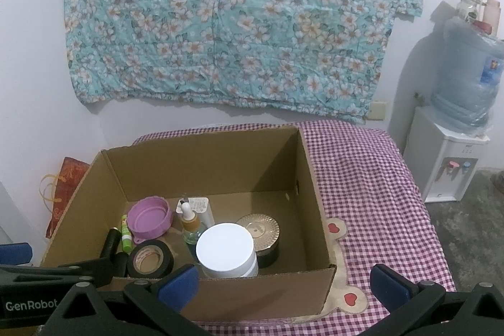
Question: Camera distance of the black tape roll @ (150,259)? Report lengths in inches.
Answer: It's roughly 12.1 in from the lens.

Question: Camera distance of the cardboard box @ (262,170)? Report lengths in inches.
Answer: It's roughly 14.9 in from the lens.

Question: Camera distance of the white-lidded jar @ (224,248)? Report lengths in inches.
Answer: It's roughly 8.6 in from the lens.

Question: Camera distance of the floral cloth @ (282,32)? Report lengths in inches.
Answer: It's roughly 29.9 in from the lens.

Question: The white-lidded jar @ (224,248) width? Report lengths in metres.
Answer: About 0.050 m.

